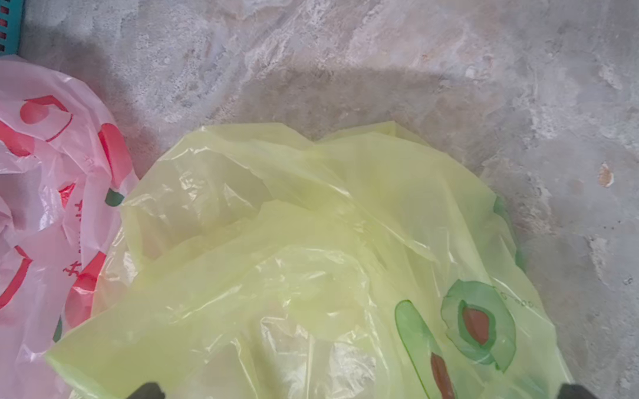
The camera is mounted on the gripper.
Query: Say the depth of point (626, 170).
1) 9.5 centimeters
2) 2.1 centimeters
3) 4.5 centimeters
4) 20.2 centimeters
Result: 4)
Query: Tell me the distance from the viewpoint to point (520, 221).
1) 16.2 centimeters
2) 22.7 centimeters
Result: 2)
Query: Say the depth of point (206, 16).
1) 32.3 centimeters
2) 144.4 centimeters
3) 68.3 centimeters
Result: 1)
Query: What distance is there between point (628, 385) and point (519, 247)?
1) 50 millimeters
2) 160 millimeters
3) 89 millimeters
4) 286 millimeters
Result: 3)
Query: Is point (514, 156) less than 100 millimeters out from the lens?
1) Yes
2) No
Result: 2)
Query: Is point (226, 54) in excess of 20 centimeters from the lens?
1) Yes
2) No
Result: 1)
